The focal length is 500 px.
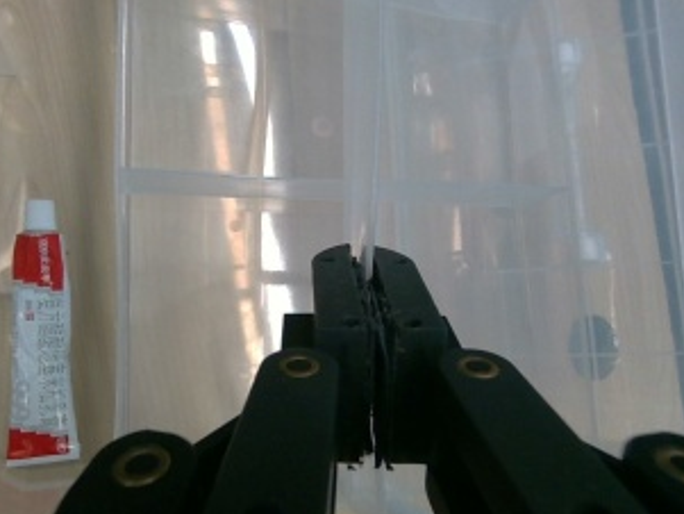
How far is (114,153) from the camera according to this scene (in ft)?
0.856

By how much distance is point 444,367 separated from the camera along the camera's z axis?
0.074 meters

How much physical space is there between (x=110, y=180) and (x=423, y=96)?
202 mm

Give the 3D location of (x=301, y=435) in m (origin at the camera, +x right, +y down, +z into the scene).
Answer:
(-0.005, 0.022, 0.060)

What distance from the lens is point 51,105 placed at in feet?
0.831

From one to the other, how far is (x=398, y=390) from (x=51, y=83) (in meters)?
0.266

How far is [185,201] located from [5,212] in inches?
3.52

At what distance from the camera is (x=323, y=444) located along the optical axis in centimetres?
5.8

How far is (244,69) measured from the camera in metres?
0.294

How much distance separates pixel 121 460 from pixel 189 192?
0.235 meters

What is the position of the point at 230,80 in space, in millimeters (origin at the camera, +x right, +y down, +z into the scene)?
(-67, -105, 291)

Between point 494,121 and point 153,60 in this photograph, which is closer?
point 153,60

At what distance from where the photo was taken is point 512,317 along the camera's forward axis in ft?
1.072

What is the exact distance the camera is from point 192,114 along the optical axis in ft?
0.919

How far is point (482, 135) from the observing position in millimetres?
341

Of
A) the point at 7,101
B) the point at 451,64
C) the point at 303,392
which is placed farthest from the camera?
the point at 451,64

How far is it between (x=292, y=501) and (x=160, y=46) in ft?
0.945

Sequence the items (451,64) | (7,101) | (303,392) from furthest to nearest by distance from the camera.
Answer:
(451,64), (7,101), (303,392)

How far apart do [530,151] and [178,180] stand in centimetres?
23.8

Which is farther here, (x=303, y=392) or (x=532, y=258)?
(x=532, y=258)

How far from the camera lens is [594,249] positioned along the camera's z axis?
0.354 metres

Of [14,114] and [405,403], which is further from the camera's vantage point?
[14,114]

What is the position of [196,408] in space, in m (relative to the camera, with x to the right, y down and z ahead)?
(-0.080, 0.083, 0.267)
